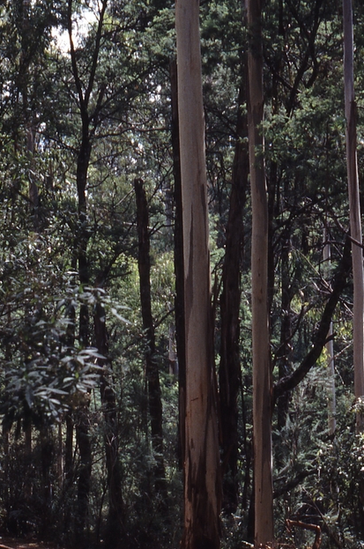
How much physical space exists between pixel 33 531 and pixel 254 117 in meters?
9.78

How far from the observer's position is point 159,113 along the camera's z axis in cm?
2631

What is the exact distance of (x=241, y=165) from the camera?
1658cm

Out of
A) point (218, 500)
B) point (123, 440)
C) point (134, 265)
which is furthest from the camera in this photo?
point (134, 265)

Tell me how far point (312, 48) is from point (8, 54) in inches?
218

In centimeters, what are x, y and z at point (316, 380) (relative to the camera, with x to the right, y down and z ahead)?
(277, 217, 1852)

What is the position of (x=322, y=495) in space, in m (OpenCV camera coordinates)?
(1.72, 2.72, 11.01)

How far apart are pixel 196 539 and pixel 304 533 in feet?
16.2

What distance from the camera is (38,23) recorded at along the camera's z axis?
1739 cm

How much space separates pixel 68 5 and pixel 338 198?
35.6 ft

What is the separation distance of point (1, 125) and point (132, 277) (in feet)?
49.6

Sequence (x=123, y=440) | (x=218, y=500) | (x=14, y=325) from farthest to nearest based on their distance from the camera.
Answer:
(x=123, y=440)
(x=218, y=500)
(x=14, y=325)

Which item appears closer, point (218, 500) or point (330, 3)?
point (218, 500)

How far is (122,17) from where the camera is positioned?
2517 centimetres

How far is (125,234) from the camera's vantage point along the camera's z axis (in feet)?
84.7

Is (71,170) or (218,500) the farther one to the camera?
(71,170)

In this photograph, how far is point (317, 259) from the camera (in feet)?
84.4

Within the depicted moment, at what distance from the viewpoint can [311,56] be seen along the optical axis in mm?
17548

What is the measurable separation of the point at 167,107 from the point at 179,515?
510 inches

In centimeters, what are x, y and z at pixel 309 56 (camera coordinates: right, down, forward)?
(245, -416, 1766)

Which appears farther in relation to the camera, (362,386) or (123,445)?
(123,445)

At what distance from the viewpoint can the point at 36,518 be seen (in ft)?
63.1

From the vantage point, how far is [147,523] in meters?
16.7
